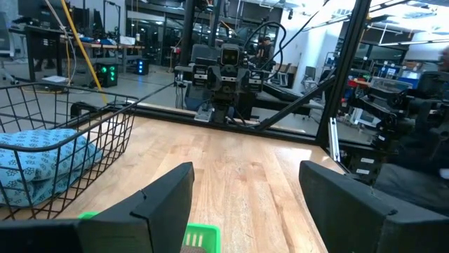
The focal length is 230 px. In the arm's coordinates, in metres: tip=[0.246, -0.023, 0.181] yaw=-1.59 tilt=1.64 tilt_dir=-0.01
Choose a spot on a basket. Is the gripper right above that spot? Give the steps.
Basket: at (86, 150)
Spot straight below the gripper: below the picture
Offset right in the picture ≈ -0.222 m
Offset up in the picture ≈ 0.248 m
Picture right, in the arm's axes = (cos(yaw), sin(yaw)) = (cos(-1.59), sin(-1.59)) = (-0.019, -1.000)
Picture up, in the arm's axes = (-sin(yaw), cos(yaw)) = (1.000, -0.019)
Move = offset right × picture right + offset up × picture up = -0.222 × (-0.019, -1.000) + 0.248 × (1.000, -0.019) = (0.252, 0.217) m
New position = tip + move = (0.246, -0.023) + (0.252, 0.217) = (0.498, 0.194) m
Length of the move = √(0.252² + 0.217²) = 0.333 m
Lined up (within 0.02 m)? 0.333 ≥ 0.02, so no
